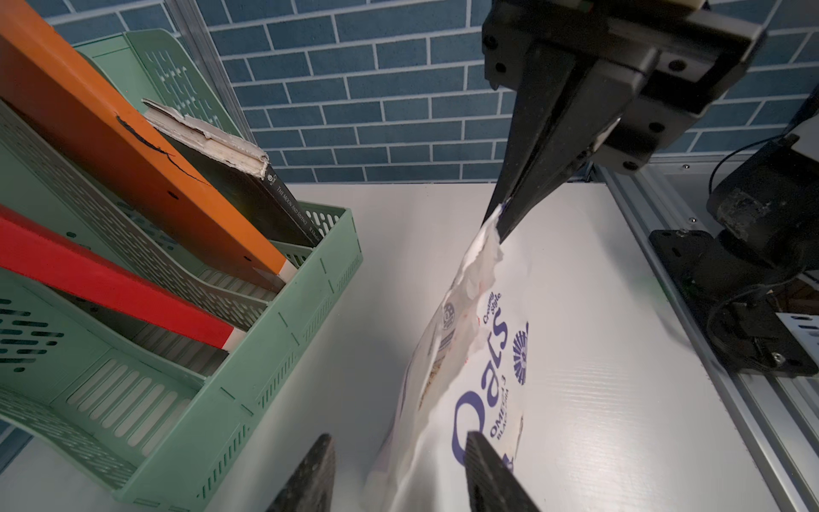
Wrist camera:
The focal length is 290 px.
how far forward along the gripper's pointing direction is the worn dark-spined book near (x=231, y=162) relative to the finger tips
about 193mm
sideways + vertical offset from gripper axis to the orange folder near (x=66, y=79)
164mm left, then 105mm up
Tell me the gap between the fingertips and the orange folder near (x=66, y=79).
about 221mm
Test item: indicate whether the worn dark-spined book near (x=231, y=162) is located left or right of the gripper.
left
